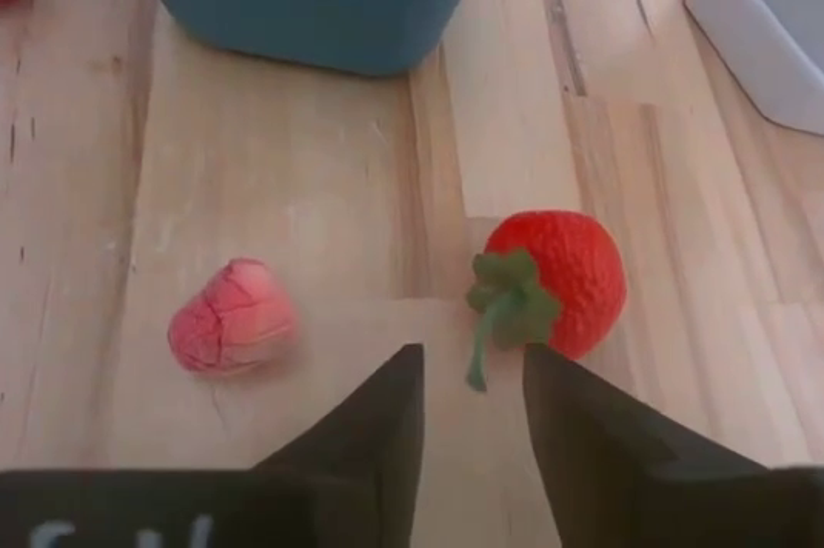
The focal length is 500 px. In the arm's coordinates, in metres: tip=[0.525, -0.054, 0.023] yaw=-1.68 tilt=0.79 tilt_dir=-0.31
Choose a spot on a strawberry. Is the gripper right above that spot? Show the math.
Strawberry: at (559, 282)
Going straight down, the gripper lands at: (451, 385)
Error right in the image ≈ 0.019 m
Error up in the image ≈ 0.019 m
Image right, in the arm's axes = (cos(yaw), sin(yaw)) = (cos(-1.68), sin(-1.68)) = (-0.109, -0.994)
Image up, in the arm's axes = (-sin(yaw), cos(yaw)) = (0.994, -0.109)
Move = error right · image right + error up · image up = 0.019 · (-0.109, -0.994) + 0.019 · (0.994, -0.109) = (0.017, -0.021) m
Goal = tip + move = (0.525, -0.054) + (0.017, -0.021) = (0.542, -0.075) m
Distance to move = √(0.017² + (-0.021)²) = 0.027 m
Lined up (within 0.02 m)? 0.027 ≥ 0.02, so no
